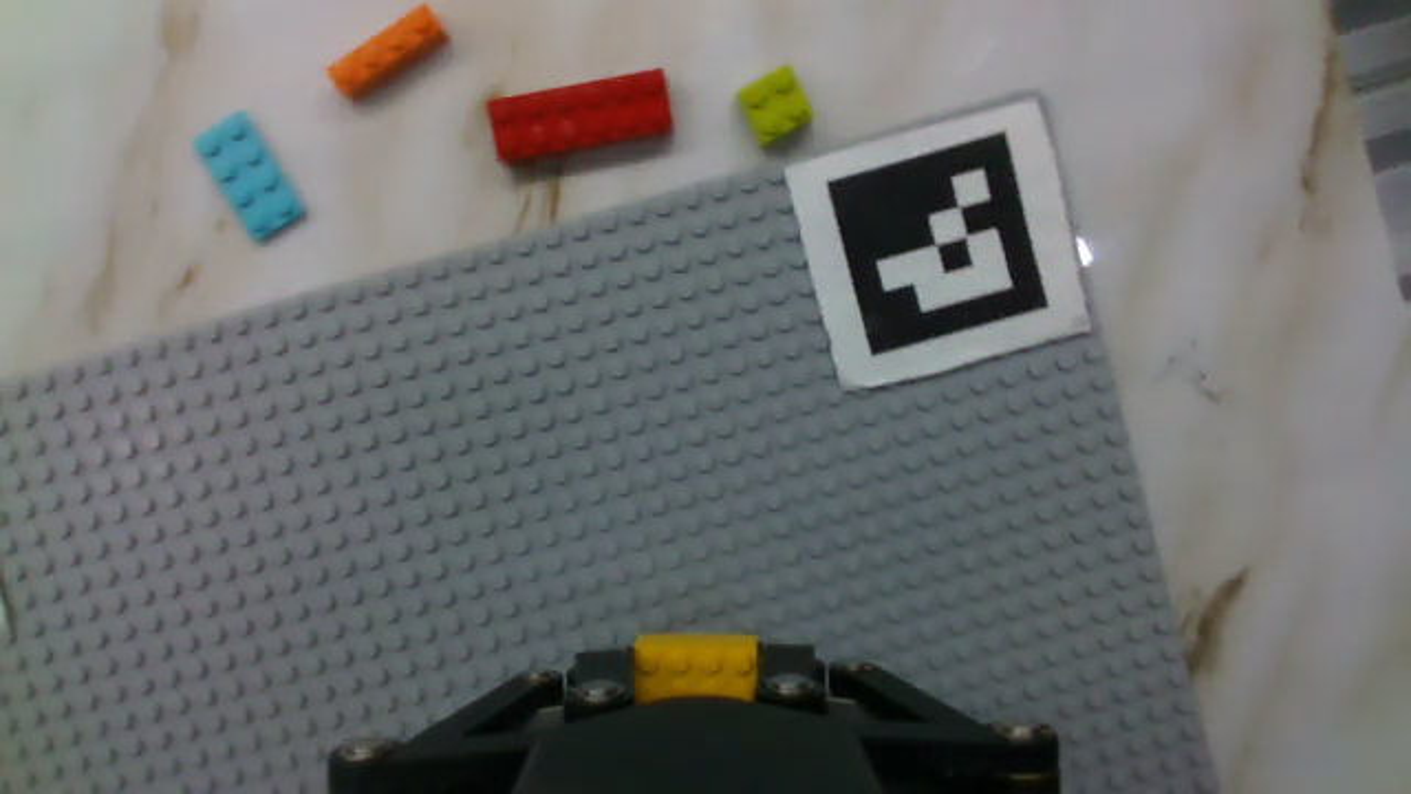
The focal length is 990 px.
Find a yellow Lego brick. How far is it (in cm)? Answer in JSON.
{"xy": [772, 98], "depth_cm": 26.8}
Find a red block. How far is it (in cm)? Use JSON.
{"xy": [605, 111], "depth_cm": 26.6}
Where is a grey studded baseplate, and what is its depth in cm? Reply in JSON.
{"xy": [521, 453], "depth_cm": 27.7}
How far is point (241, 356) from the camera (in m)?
0.276
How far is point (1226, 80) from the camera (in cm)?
27.6
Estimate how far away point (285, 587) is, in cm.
27.8
